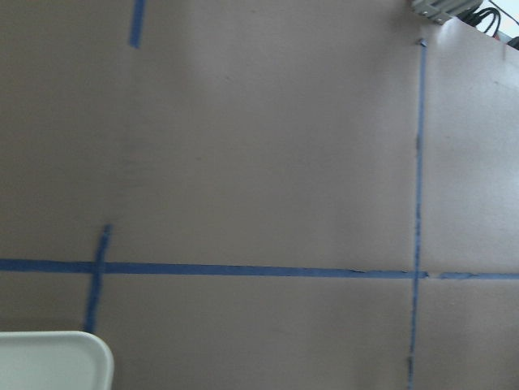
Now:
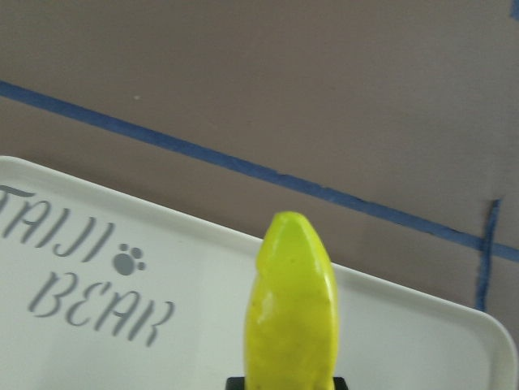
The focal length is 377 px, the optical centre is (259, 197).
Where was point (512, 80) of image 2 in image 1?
[121, 108]
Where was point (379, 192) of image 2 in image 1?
out of view
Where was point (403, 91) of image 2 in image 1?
out of view
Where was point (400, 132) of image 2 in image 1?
out of view
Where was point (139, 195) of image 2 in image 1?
out of view
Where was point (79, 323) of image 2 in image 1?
out of view
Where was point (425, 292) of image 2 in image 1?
[30, 323]
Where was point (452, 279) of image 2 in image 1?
[60, 306]
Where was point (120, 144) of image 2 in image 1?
out of view
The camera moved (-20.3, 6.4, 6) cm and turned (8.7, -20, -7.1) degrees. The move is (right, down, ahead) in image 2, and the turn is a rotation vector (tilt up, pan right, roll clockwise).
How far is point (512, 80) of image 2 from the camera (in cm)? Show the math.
Match in image 1: (121, 108)
Lens distortion: small
Corrected for the turn = (121, 108) rotated by (-8.7, 20, 7.1) degrees = (267, 163)
Disparity in x = 267 - 512 = -245 px
Pixels from centre = 267 - 259 = 8 px
Depth = (focal length * move right - pixels from centre * move ahead) / disparity = (377 * (-20.3) - 8 * 6) / (-245) = (-7653.1 - 48) / (-245) = -7701.1 / (-245) = 31.4 cm
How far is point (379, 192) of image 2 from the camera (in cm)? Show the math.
Match in image 1: out of view, so can't triangulate
Depth by eye: about 27.7 cm
